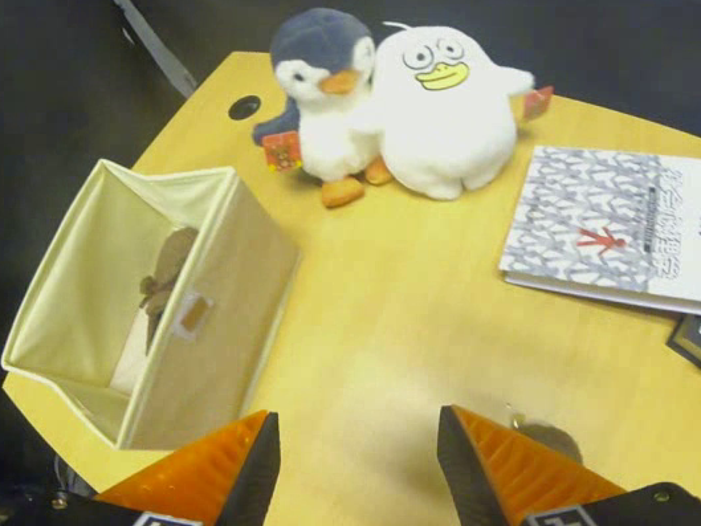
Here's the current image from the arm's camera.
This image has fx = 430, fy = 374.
- the point at (174, 138) depth: 664 mm
- measured depth of the worktop @ (410, 349): 412 mm
- more remote of the point at (448, 5) and the point at (643, 391): The point at (448, 5)
- Distance (the worktop @ (410, 349), the point at (118, 53)): 1000 mm
- measured depth of the point at (581, 260): 343 mm
- distance from camera to the point at (118, 53): 824 mm
- distance from the point at (448, 5) to the point at (643, 391): 612 mm
